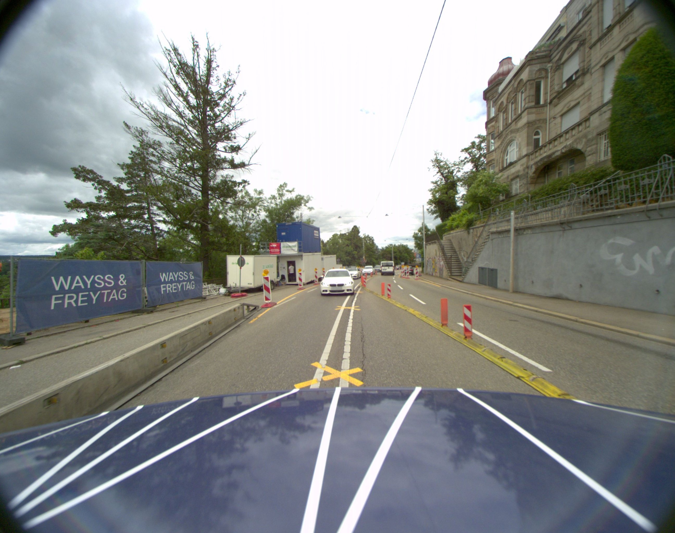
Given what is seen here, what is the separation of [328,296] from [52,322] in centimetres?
1003

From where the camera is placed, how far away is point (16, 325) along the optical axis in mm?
5545

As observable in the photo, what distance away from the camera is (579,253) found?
314 inches

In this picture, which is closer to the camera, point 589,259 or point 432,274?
point 589,259

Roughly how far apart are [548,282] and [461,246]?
14105mm

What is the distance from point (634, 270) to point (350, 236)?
60946 mm

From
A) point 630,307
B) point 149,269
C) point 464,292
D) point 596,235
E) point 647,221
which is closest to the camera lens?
point 647,221

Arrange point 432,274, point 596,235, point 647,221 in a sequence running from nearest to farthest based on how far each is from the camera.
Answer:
point 647,221, point 596,235, point 432,274

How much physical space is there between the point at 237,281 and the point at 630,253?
16.8 metres

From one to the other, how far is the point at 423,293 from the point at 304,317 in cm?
800

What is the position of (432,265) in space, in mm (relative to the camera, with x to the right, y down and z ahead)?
(11737, -439, 29682)

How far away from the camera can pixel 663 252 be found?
583 centimetres

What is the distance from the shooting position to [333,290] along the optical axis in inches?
491

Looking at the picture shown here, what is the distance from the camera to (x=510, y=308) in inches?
342

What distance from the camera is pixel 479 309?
28.8ft

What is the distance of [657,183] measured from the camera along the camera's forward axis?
6.40m

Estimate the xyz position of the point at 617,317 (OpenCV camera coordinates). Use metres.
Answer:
(7.45, 1.30, 6.33)

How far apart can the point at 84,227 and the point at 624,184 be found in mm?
22208

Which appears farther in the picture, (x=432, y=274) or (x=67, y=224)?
(x=432, y=274)

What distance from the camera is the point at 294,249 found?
66.8 ft

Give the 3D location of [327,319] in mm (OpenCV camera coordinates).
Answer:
(-353, 1628, 7715)

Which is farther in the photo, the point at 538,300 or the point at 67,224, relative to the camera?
the point at 67,224

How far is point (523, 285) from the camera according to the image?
10853 mm
